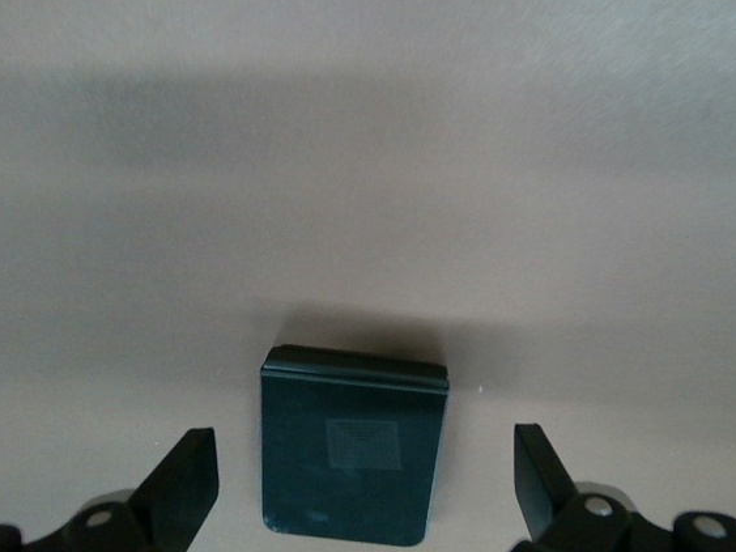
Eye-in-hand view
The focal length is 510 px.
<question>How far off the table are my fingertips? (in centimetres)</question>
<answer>3.9</answer>
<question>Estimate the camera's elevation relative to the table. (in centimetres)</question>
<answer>17.3</answer>
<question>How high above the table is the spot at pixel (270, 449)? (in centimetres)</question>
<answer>1.7</answer>
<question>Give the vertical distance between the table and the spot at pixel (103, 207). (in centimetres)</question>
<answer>0.0</answer>
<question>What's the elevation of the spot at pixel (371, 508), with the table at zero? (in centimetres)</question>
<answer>1.6</answer>
